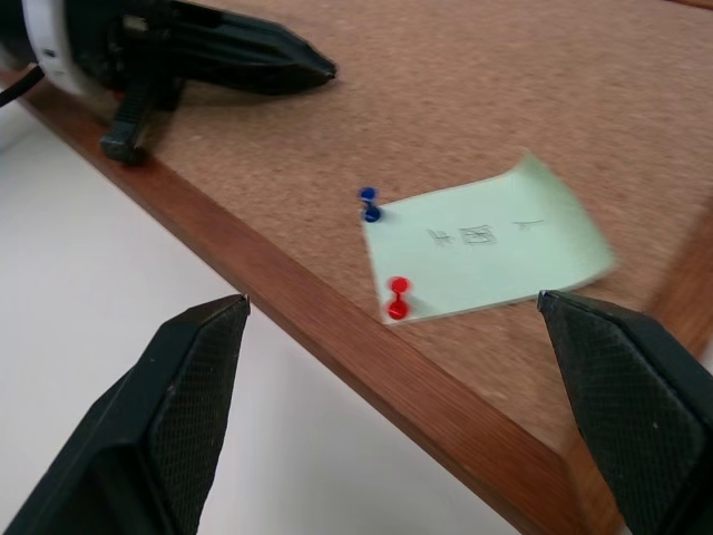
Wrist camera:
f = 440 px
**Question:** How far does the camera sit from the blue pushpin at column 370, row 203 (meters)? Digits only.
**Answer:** 0.158

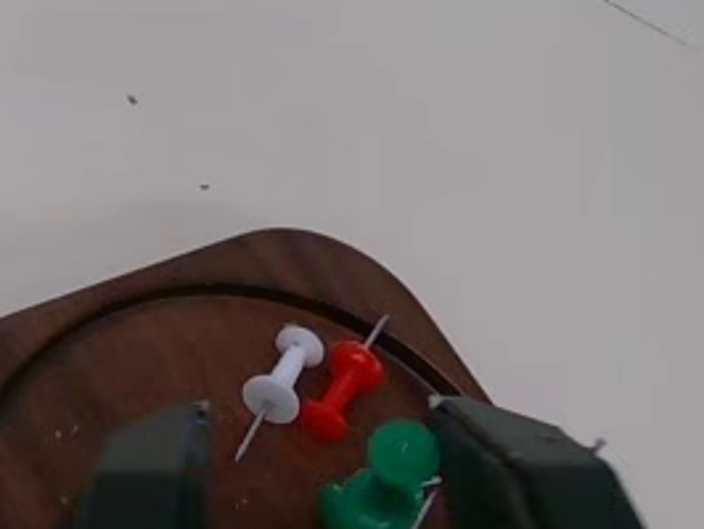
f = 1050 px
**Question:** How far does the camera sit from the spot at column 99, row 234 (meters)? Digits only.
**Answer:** 0.162

